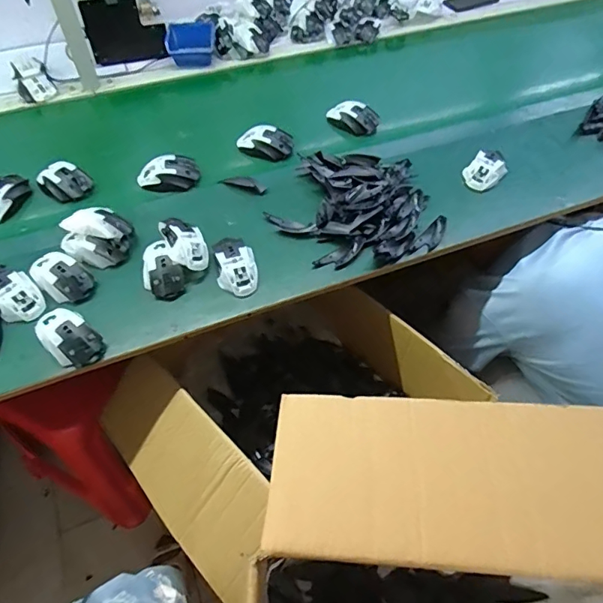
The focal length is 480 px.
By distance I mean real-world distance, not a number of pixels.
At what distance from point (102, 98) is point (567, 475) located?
1170 millimetres

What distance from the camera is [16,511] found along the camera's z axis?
47.67 inches

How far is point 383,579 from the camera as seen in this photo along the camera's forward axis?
54.9cm

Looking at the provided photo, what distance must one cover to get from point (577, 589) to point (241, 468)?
1.463ft

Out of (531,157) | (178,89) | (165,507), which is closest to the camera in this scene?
(165,507)

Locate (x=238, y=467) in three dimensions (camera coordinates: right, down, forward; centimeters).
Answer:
(-9.6, 25.1, 71.8)

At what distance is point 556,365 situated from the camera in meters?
0.955

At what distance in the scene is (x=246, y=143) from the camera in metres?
1.008

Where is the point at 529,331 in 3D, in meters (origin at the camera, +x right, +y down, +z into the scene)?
(0.452, 0.060, 0.943)

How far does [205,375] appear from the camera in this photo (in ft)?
3.290

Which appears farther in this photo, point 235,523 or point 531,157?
point 531,157

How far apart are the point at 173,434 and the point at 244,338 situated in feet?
0.977

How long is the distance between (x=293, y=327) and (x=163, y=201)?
1.282 ft

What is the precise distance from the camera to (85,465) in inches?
43.71

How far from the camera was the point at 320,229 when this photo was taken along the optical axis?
86.7cm

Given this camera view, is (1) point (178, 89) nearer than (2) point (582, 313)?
No

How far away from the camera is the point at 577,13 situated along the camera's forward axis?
1.547 metres

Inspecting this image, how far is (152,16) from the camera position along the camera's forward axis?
3.931 feet

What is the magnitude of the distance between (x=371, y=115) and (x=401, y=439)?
30.49 inches

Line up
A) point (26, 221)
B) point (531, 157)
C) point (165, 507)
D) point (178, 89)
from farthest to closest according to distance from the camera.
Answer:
point (178, 89), point (531, 157), point (26, 221), point (165, 507)

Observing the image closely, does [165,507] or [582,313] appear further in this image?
[582,313]

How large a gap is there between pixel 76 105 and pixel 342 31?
71.8 cm

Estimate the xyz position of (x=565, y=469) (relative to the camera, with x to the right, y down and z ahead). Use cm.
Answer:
(26.6, 16.8, 47.8)
